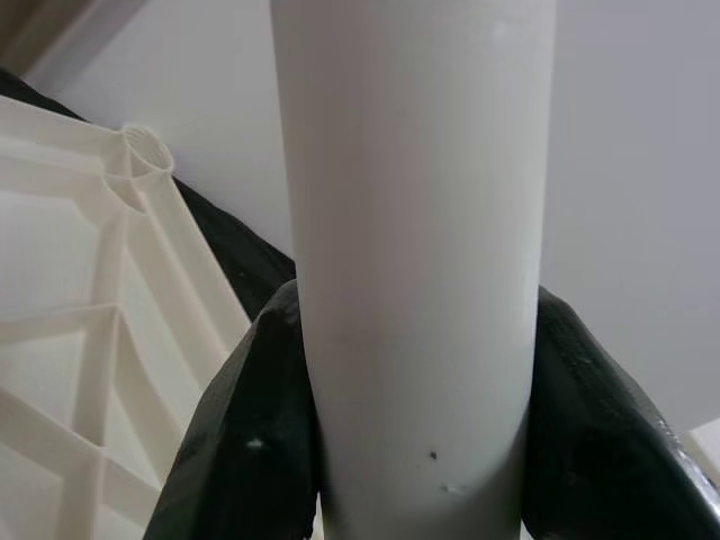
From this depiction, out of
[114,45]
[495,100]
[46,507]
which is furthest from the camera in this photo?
[114,45]

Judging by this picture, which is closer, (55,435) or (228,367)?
(228,367)

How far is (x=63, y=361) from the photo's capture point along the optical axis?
272 millimetres

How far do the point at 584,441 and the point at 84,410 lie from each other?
28.6cm

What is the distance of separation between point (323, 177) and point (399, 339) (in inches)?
0.87

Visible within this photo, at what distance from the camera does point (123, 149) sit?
0.408 meters

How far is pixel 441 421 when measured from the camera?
5.8cm

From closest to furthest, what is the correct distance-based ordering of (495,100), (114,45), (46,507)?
(495,100) < (46,507) < (114,45)

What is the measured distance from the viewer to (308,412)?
0.062 metres

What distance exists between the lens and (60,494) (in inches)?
9.06

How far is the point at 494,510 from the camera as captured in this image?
0.063m

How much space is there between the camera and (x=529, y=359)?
6.3cm

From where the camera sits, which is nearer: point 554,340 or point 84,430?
point 554,340

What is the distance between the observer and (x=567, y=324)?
2.62 inches

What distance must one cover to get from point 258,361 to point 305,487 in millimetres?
17

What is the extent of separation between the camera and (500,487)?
0.063 metres

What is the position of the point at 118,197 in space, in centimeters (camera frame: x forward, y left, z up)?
(41.3, 22.2, 6.7)

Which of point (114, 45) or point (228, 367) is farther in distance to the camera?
point (114, 45)

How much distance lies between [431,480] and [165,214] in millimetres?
436

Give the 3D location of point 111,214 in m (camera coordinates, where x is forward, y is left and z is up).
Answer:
(0.409, 0.226, 0.051)

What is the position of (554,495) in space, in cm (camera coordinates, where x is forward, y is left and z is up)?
(5.9, -2.4, -2.9)

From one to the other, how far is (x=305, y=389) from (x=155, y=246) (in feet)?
1.337

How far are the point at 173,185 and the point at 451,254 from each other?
435 millimetres
